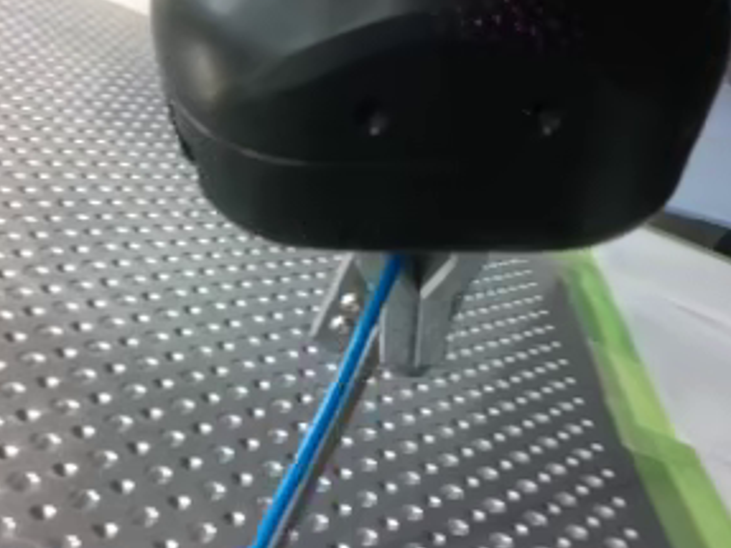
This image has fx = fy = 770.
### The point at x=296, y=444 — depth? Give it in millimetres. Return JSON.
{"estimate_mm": 318}

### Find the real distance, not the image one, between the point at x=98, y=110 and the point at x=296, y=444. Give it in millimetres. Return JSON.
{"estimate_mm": 321}

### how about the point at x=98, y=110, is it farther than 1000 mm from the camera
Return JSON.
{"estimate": false}

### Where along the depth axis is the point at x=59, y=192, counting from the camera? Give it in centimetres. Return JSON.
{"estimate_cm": 42.0}

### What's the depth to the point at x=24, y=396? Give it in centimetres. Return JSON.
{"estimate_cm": 28.2}

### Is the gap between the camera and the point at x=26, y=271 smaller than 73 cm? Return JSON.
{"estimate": true}

